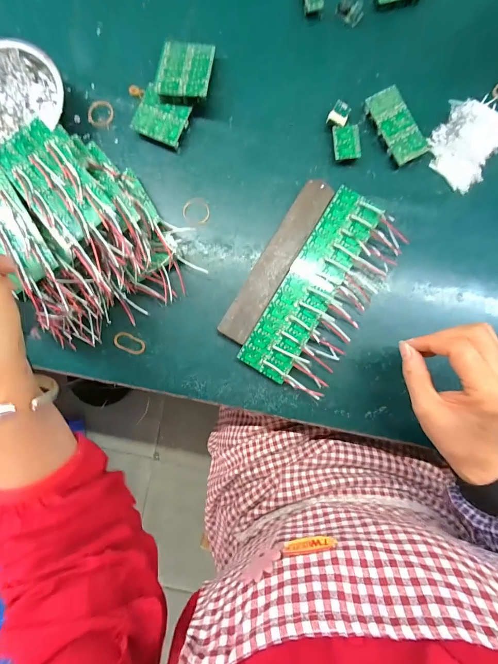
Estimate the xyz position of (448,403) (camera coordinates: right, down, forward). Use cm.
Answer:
(16.4, 5.9, 25.2)

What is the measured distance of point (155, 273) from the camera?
34.4cm

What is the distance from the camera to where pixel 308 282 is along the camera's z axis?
1.118 feet

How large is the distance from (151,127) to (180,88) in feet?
0.167

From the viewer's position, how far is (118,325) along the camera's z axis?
34.9 cm

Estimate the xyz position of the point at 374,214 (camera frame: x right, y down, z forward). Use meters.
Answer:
(0.140, -0.132, 0.344)

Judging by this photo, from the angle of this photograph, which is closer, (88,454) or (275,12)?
(88,454)

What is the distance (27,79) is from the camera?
0.350 metres

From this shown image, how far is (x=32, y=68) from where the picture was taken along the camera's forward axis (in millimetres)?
341

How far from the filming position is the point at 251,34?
14.07 inches

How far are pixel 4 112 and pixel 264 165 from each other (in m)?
0.308

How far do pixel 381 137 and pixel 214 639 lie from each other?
1.598 ft

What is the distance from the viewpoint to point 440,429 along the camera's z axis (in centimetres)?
26.0

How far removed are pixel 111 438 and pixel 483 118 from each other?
116.9 centimetres

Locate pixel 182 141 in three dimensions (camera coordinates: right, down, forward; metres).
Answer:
(-0.079, -0.226, 0.365)

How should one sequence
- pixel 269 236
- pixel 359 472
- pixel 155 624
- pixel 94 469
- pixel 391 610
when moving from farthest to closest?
pixel 359 472 > pixel 269 236 > pixel 94 469 > pixel 155 624 > pixel 391 610

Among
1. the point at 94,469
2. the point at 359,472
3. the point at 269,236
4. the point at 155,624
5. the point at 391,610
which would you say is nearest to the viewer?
the point at 391,610

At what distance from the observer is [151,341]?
1.153 feet

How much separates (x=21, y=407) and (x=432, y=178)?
1.511ft

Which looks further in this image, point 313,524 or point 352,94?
point 352,94

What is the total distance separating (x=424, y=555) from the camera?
218 mm

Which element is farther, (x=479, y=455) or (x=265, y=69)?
(x=265, y=69)

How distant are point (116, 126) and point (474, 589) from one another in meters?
0.532
